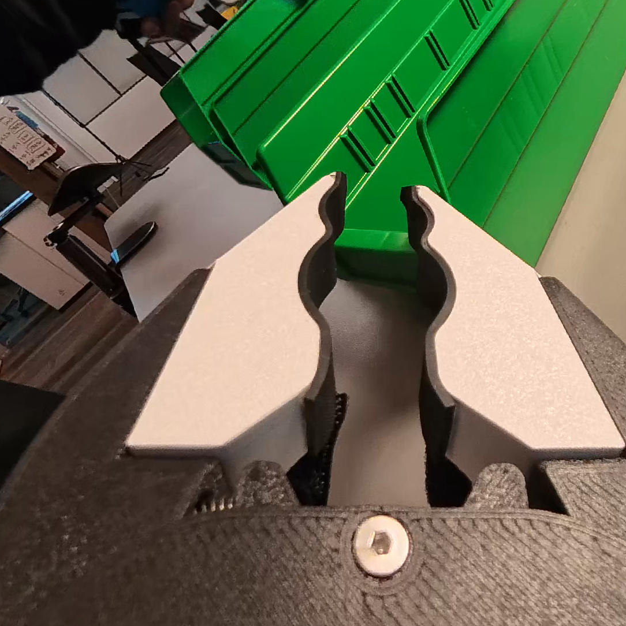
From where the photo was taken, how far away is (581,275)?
18.0cm

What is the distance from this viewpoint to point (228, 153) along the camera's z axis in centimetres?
31.8

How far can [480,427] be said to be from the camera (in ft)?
0.227

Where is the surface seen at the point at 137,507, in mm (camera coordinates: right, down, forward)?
(-20, 22, 66)

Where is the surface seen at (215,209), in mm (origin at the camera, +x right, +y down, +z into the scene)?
(-105, -120, 525)

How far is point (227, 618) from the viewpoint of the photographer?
53mm

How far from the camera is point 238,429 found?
0.236ft

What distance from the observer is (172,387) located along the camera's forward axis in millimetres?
79

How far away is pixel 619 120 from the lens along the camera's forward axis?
211 millimetres

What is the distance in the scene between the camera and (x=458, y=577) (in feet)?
0.173

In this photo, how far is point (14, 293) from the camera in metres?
4.759

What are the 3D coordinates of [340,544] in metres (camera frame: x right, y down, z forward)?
(0.004, 0.024, 0.056)
